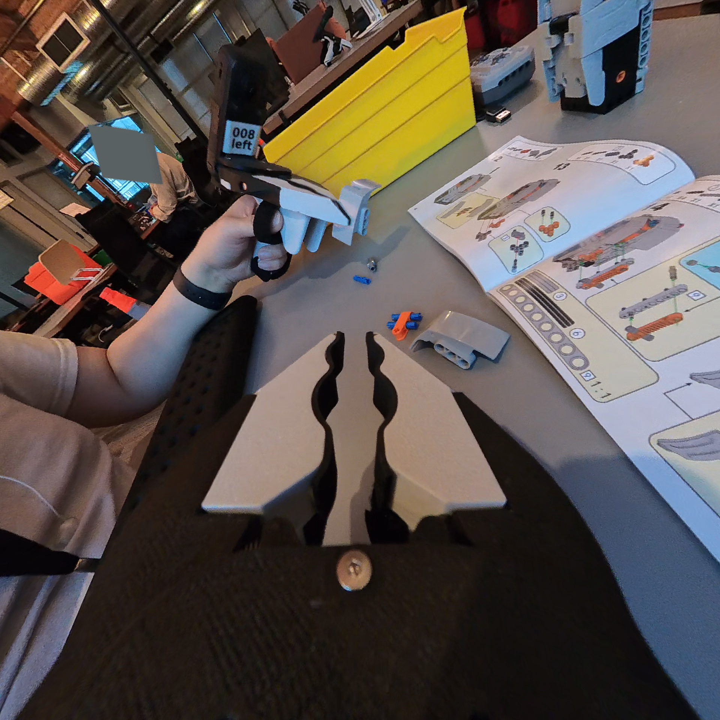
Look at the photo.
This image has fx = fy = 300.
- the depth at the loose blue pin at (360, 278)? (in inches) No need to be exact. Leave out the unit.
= 11
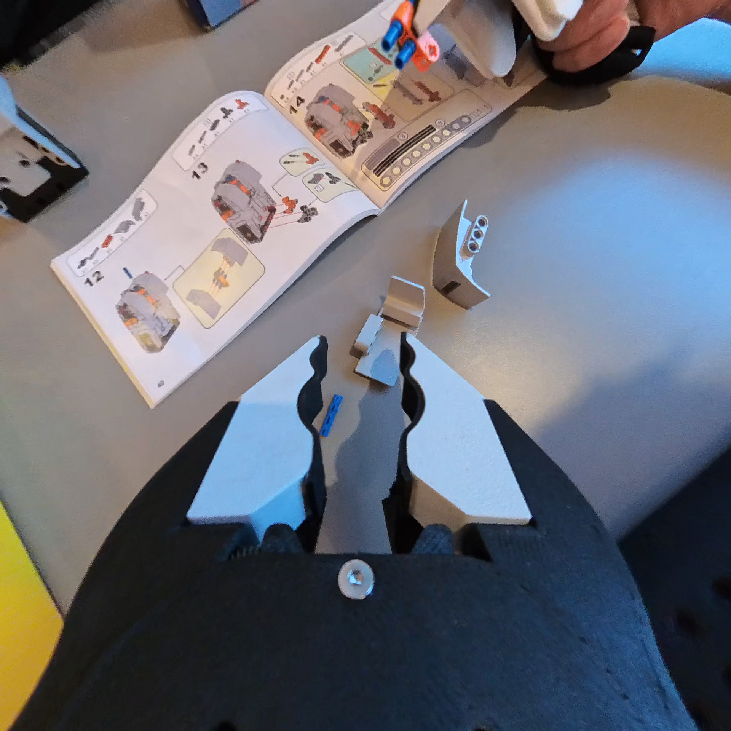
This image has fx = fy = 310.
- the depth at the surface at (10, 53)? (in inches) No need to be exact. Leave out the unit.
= 9
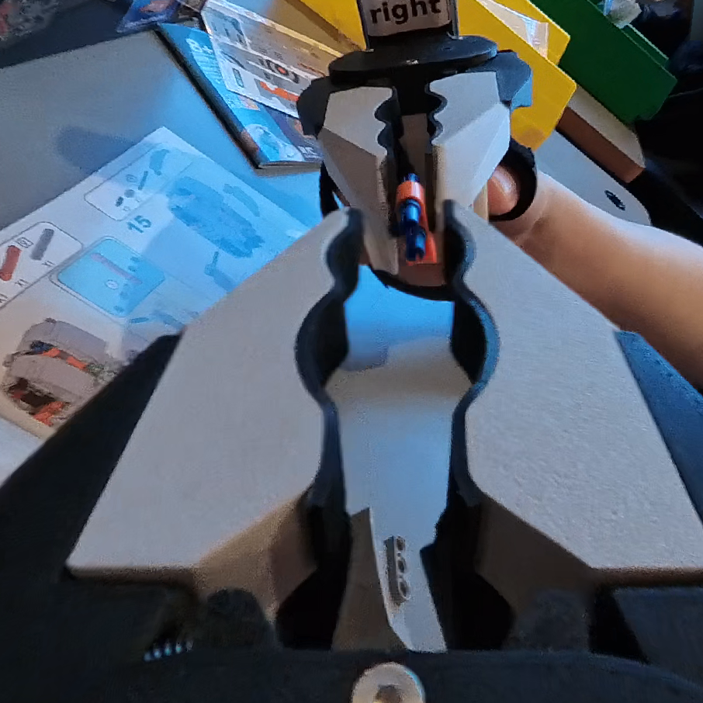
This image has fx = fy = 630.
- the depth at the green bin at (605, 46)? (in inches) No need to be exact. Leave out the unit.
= 35
